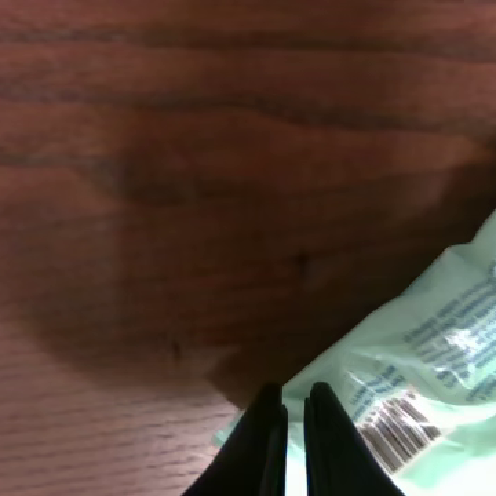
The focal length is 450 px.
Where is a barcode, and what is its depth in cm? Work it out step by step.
Location: (400, 431)
Edges: (379, 406), (415, 455)
Span in the image = √((415 − 379)² + (455 − 406)²) = 61 px
Real span ≈ 1.3 cm
Depth = focal length × real span ÷ span in the image = 450 × 1.3 ÷ 61 = 9.6 cm
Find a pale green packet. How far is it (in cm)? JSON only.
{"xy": [470, 372], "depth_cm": 9.3}
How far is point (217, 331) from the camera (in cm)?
11.0
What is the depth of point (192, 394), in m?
0.111
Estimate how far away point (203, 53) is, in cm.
10.0
